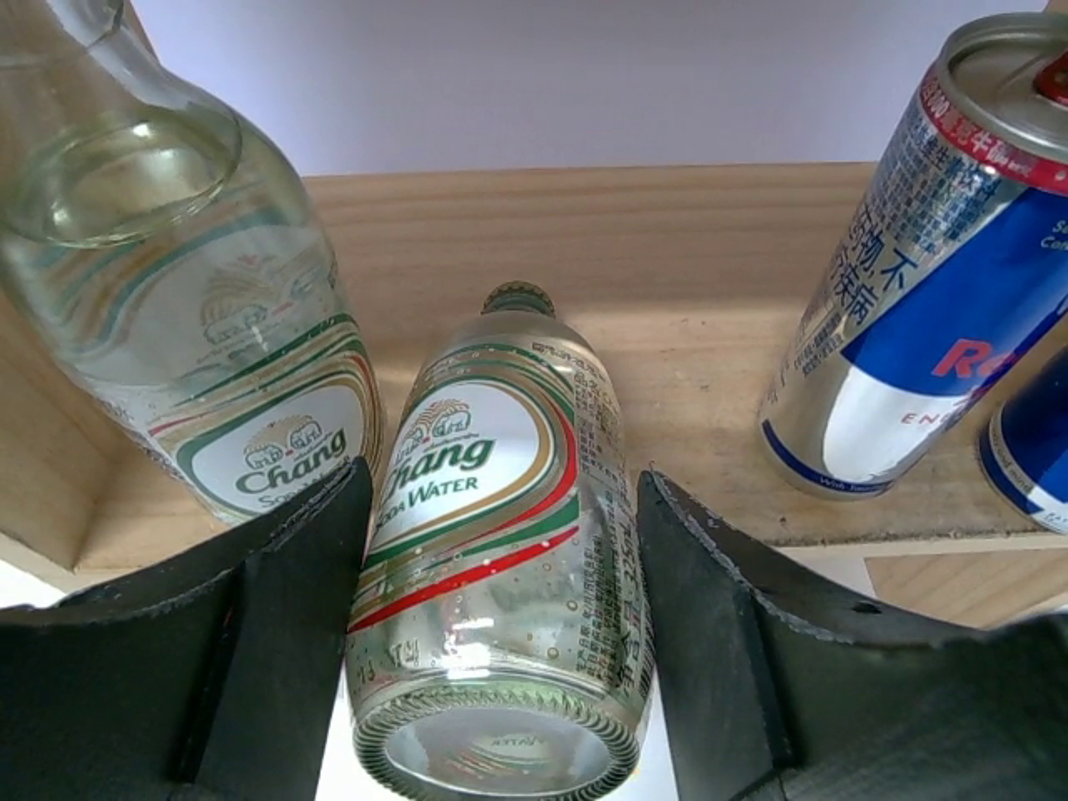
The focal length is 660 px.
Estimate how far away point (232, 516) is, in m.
0.18
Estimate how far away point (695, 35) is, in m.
0.31
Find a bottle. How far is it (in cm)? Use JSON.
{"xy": [169, 266], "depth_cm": 12.3}
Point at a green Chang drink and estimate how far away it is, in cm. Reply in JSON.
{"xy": [498, 651], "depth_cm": 9.9}
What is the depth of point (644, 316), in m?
0.27
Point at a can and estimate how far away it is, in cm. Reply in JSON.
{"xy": [947, 274], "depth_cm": 14.0}
